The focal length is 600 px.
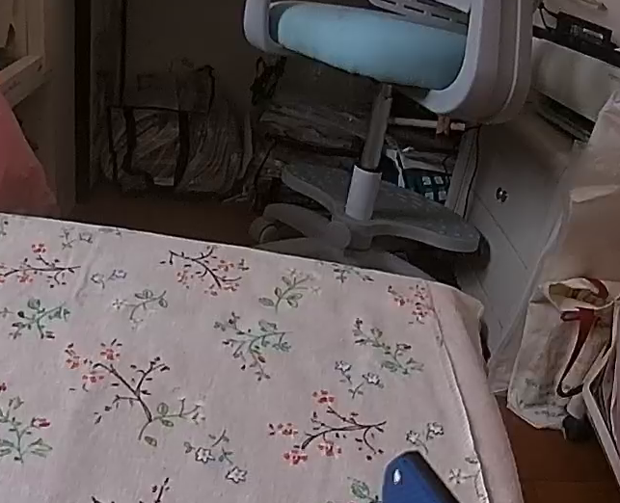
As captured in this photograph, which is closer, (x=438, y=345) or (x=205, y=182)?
(x=438, y=345)

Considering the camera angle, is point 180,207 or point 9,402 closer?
point 9,402

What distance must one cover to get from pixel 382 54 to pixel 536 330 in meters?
0.49

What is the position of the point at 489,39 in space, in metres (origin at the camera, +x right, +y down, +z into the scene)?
(0.225, -0.247, 0.655)

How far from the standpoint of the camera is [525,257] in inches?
37.68

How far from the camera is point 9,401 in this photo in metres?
0.26

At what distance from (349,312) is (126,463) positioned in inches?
7.02

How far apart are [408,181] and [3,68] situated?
908mm

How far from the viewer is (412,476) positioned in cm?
9.8

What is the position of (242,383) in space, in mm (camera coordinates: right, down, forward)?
(-34, 69, 304)

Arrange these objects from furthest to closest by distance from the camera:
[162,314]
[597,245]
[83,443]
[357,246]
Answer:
[357,246] > [597,245] > [162,314] > [83,443]

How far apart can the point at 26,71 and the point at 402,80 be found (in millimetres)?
631

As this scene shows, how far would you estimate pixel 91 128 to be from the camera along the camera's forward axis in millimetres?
1267

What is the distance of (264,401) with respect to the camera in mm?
297

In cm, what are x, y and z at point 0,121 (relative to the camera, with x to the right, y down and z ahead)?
(-36.0, -16.3, 62.7)

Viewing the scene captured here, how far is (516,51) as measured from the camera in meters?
0.67

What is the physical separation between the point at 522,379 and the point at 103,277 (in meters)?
0.80

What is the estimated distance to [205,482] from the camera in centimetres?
24.5

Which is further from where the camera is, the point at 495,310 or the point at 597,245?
the point at 495,310

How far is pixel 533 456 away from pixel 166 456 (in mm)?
826

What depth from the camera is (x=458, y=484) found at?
27.1 centimetres

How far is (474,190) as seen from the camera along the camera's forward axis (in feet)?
3.93

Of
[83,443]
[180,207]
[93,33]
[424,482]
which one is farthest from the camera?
[180,207]
